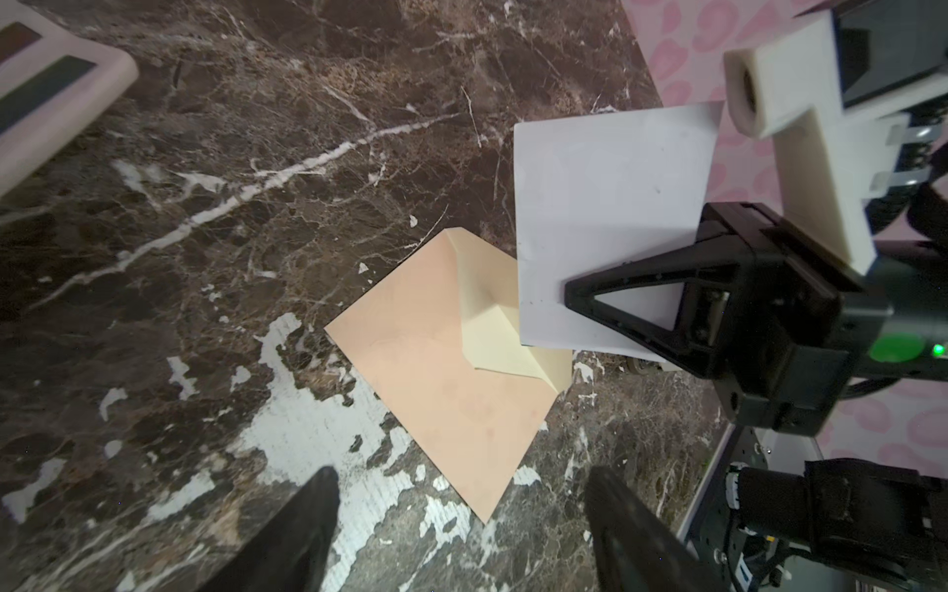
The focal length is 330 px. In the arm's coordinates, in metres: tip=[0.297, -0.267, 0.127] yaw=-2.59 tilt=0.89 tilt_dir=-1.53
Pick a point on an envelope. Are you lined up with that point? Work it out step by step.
Envelope: pixel (439, 311)
Spot straight below the gripper: (350, 443)
Error right in the image ≈ 0.055 m
Error up in the image ≈ 0.079 m
Image right, in the arm's axes = (cos(yaw), sin(yaw)) = (cos(-2.59), sin(-2.59)) = (-0.852, -0.524)
Image up, in the arm's axes = (-sin(yaw), cos(yaw)) = (0.524, -0.852)
Move = error right × image right + error up × image up = 0.055 × (-0.852, -0.524) + 0.079 × (0.524, -0.852) = (-0.005, -0.096) m
New position = tip + move = (0.297, -0.267) + (-0.005, -0.096) = (0.292, -0.363) m
Length of the move = √((-0.005)² + (-0.096)²) = 0.096 m
Lined up (within 0.02 m)? 0.096 ≥ 0.02, so no
